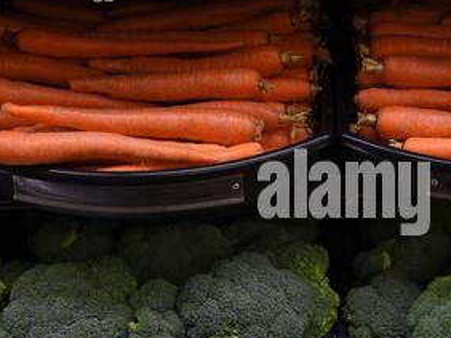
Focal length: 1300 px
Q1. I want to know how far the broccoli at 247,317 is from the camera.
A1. 110.1 cm.

